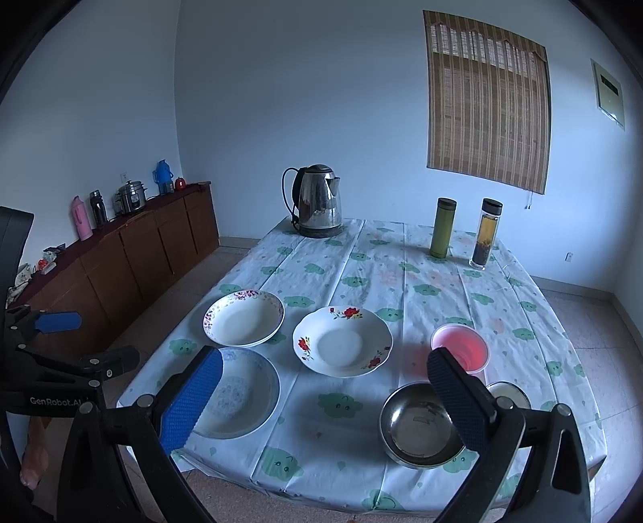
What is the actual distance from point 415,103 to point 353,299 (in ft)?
5.96

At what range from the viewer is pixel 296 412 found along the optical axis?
33.3 centimetres

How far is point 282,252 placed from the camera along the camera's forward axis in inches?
30.40

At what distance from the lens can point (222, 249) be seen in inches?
104.54

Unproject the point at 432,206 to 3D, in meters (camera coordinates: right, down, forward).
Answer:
(0.932, -0.599, 1.918)

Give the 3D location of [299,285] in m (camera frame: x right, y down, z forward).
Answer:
(-0.060, 0.021, 0.617)

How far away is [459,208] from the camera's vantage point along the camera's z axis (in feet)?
6.06

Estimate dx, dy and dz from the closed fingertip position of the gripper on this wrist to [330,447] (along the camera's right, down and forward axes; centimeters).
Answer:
(0.8, 20.0, 15.3)

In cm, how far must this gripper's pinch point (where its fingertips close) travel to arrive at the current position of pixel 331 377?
29.2

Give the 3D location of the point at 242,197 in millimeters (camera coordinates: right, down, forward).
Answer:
(-850, -825, 2375)

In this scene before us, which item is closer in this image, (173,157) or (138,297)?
(138,297)

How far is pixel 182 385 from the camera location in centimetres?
7.7

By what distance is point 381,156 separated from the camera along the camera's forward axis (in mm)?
1824

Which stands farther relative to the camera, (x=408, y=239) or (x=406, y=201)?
(x=406, y=201)

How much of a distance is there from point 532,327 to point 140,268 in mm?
2386

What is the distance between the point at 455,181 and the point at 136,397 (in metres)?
2.27

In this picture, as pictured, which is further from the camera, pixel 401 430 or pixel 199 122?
pixel 199 122

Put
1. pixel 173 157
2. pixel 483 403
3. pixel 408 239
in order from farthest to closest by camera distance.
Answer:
pixel 173 157 > pixel 408 239 > pixel 483 403

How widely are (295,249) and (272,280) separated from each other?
184 millimetres

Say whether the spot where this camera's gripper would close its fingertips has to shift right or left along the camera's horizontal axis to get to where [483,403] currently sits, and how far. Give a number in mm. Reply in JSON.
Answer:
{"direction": "right", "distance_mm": 55}

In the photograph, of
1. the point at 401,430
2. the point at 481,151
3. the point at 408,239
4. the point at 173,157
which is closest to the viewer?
the point at 401,430

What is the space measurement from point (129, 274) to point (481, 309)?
220.6 centimetres

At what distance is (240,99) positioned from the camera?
1805 mm

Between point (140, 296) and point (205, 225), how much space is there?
1.08 m

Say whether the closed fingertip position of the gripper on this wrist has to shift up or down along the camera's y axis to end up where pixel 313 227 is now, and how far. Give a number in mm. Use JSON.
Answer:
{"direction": "up", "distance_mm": 208}

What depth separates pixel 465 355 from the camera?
392 mm

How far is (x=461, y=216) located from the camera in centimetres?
187.9
